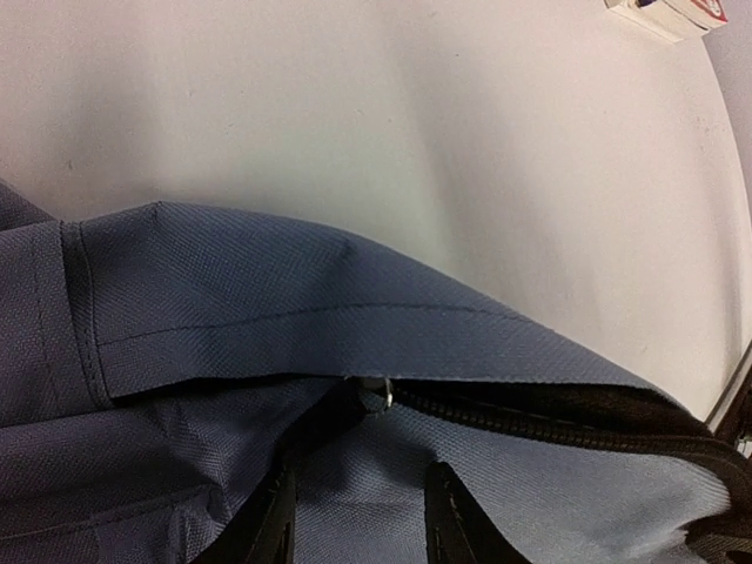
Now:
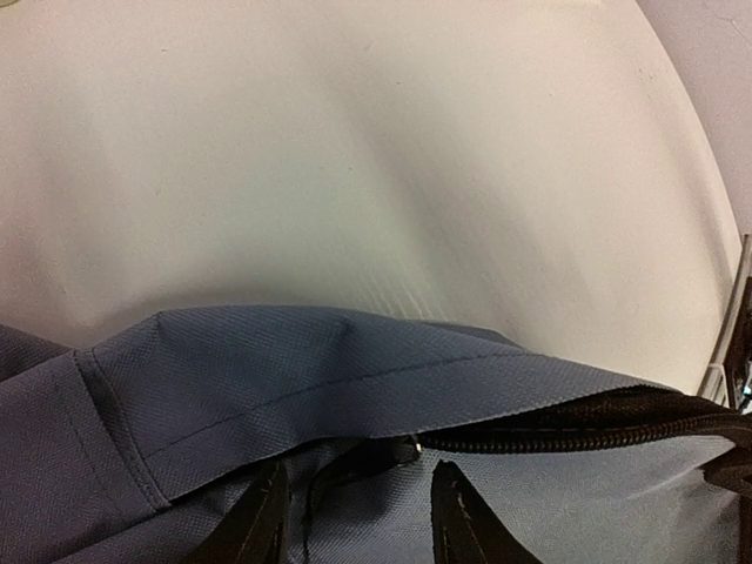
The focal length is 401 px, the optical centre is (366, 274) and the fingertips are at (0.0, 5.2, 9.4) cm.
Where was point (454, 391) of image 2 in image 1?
[447, 341]
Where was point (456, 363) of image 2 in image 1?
[456, 312]
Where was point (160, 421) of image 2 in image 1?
[126, 311]
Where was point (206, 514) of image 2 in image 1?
[145, 424]
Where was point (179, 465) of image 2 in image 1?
[131, 362]
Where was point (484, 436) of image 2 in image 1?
[468, 406]
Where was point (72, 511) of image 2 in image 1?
[9, 381]
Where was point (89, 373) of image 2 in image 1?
[71, 245]
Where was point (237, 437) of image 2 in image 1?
[201, 348]
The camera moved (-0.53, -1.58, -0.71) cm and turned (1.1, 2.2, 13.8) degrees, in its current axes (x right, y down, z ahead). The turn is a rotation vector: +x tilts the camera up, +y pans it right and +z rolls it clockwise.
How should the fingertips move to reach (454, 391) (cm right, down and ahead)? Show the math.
Same point in image 1: (447, 341)
Lens distortion: small
Corrected for the turn = (447, 341) rotated by (-1.1, -2.2, -13.8) degrees = (446, 329)
Disparity in y = 329 - 391 = -62 px
Pixels from centre = 329 - 274 = 55 px
Depth = (focal length * move down - pixels from centre * move ahead) / disparity = (401 * (-1.58) - 55 * (-0.71)) / (-62) = (-633.58 - (-39.05)) / (-62) = -594.53 / (-62) = 9.6 cm
Right of the camera = (x - centre x) * depth / focal length = (454 - 366) * 9.6 / 401 = 2.1 cm
Down from the camera = (y - centre y) * depth / focal length = (391 - 274) * 9.6 / 401 = 2.8 cm
Offset = (right, down, depth) - fingertips = (2.1, 2.8, 9.6) - (0.0, 5.2, 9.4) = (2.1, -2.4, 0.2) cm
Between the fingers? no
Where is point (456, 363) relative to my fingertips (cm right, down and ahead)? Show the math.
Same point in image 1: (456, 312)
Lens distortion: small
Corrected for the turn = (456, 312) rotated by (-1.1, -2.2, -13.8) degrees = (448, 299)
Disparity in y = 299 - 363 = -64 px
Pixels from centre = 299 - 274 = 25 px
Depth = (focal length * move down - pixels from centre * move ahead) / disparity = (401 * (-1.58) - 25 * (-0.71)) / (-64) = (-633.58 - (-17.75)) / (-64) = -615.83 / (-64) = 9.6 cm
Right of the camera = (x - centre x) * depth / focal length = (456 - 366) * 9.6 / 401 = 2.2 cm
Down from the camera = (y - centre y) * depth / focal length = (363 - 274) * 9.6 / 401 = 2.1 cm
Offset = (right, down, depth) - fingertips = (2.2, 2.1, 9.6) - (0.0, 5.2, 9.4) = (2.2, -3.1, 0.2) cm
Between the fingers? no
